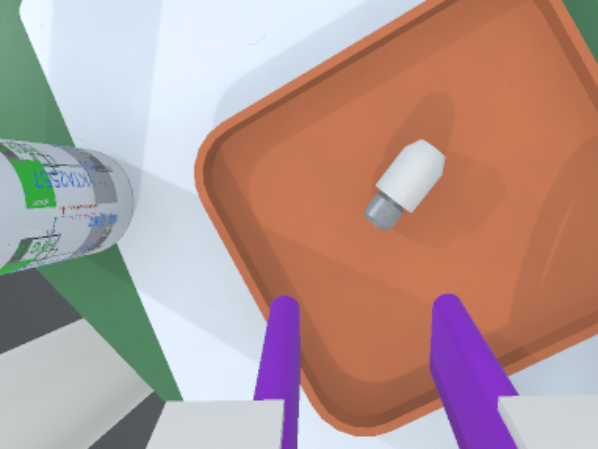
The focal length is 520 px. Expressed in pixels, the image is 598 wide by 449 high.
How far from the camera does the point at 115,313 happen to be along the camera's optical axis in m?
0.27

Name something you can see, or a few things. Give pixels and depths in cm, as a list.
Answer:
- plug [404, 183]: 21.8 cm
- tray [490, 230]: 23.3 cm

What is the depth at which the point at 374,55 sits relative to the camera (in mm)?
236

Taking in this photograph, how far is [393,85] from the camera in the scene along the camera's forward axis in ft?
0.77

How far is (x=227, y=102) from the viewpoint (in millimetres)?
253

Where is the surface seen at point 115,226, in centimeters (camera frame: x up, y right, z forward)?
(0.0, -8.7, 24.9)

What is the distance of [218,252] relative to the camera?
0.26 m

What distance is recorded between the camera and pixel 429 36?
23.1cm

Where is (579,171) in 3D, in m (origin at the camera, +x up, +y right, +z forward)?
(0.024, 0.125, 0.224)

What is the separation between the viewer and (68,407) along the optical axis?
0.34 metres

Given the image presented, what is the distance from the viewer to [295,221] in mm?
249
